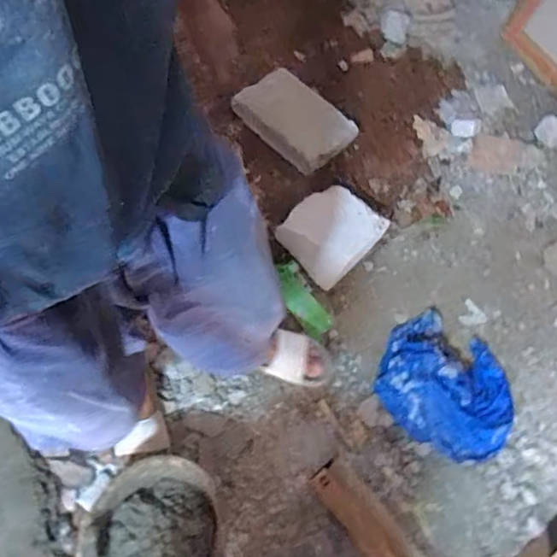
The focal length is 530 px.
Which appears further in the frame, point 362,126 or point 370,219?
point 362,126

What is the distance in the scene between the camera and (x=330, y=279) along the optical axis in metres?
1.35

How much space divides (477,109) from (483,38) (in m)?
0.33

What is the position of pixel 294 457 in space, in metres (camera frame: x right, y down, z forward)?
(0.036, 0.405, 1.210)

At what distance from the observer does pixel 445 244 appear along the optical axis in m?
1.47

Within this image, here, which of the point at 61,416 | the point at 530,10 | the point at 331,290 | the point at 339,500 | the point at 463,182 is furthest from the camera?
the point at 530,10

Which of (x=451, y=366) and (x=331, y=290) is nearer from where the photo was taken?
(x=451, y=366)

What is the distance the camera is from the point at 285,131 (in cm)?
148.2

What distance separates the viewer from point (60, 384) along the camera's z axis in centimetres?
59.1

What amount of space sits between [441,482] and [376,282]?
51.0 centimetres

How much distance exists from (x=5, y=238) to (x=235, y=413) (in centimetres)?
102.5

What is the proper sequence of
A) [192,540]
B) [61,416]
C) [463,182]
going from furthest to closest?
[463,182], [192,540], [61,416]

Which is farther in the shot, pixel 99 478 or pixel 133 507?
pixel 99 478

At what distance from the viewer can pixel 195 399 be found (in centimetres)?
123.3

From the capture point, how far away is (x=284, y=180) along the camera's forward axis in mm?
1539

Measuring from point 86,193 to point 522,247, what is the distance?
1.43 metres

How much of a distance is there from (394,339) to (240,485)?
19.47 inches

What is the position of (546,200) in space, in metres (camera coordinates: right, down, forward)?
(0.781, -0.228, 1.559)

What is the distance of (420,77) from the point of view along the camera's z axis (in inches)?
69.05

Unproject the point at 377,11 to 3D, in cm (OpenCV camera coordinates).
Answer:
(33.9, -91.6, 183.4)

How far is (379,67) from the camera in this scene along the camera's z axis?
173.4 cm

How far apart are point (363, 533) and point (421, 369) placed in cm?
37.5

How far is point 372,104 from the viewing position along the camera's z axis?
5.465 feet
